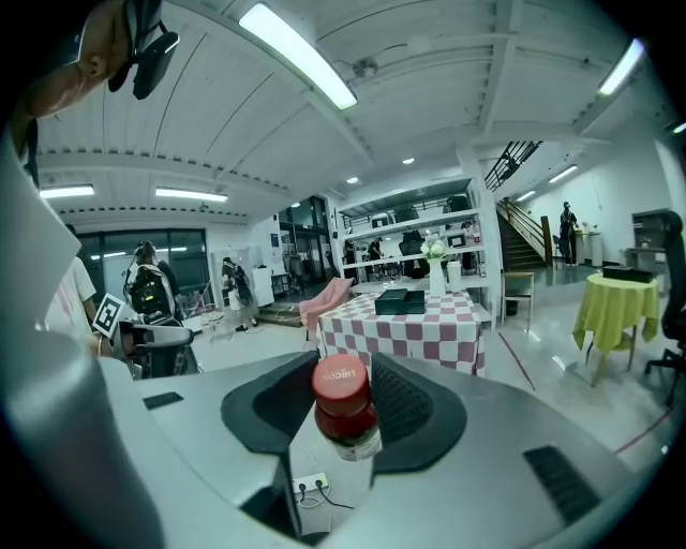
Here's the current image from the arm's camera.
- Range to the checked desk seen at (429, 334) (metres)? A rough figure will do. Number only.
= 0.6
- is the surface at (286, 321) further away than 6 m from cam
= No
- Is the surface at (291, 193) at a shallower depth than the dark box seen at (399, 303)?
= No
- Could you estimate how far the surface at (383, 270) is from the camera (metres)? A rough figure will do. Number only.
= 5.9
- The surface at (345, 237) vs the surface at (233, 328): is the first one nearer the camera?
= Yes
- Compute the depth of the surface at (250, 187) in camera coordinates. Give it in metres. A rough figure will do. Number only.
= 2.6
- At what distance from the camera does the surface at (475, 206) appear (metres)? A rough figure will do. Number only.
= 1.8
